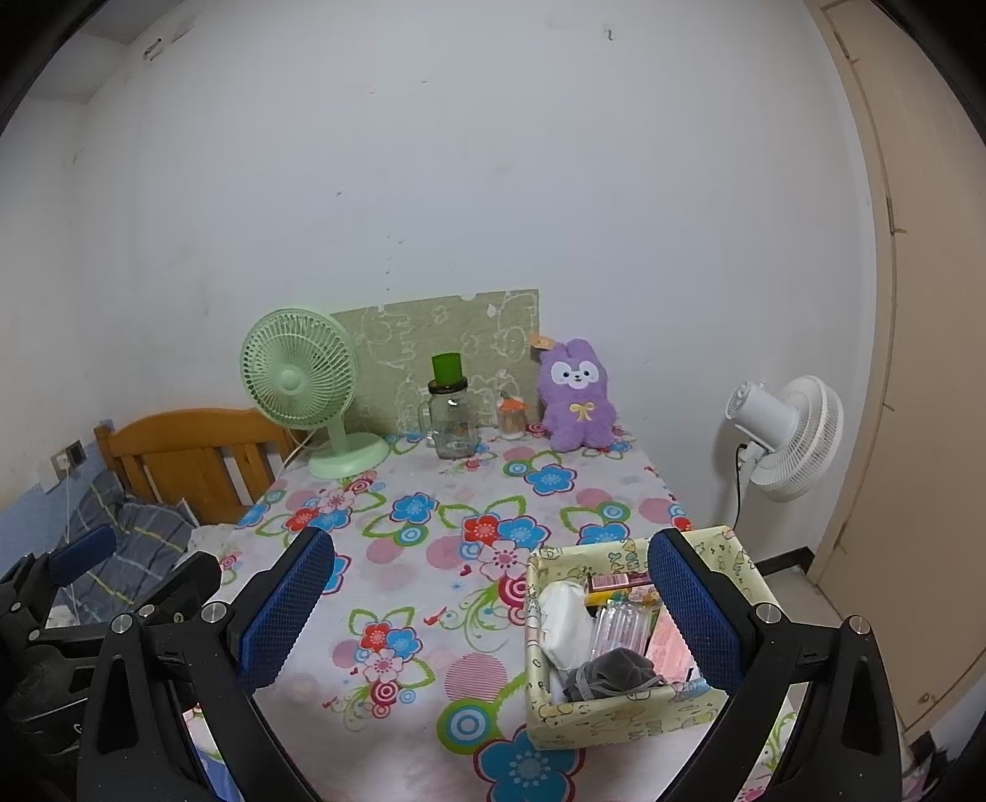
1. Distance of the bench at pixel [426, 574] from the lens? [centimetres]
It's roughly 43 centimetres from the lens.
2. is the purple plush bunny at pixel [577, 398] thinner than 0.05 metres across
no
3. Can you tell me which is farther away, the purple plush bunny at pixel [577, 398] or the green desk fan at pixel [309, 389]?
The purple plush bunny sits farther back.
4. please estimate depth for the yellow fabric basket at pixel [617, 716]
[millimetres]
173 millimetres, roughly.
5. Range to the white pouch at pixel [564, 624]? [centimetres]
Its depth is about 25 centimetres.
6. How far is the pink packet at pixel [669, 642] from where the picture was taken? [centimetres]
It's roughly 24 centimetres from the lens.
